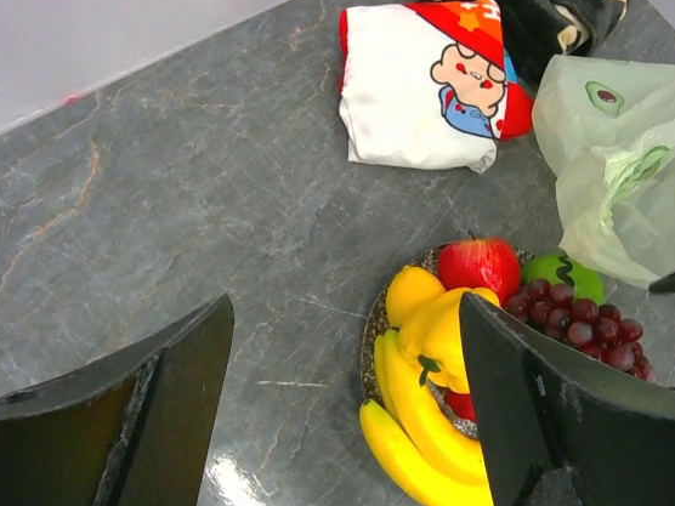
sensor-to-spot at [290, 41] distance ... 581 mm
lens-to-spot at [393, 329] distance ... 439 mm
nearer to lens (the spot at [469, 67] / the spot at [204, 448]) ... the spot at [204, 448]
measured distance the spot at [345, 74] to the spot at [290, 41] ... 115 mm
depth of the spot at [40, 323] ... 461 mm
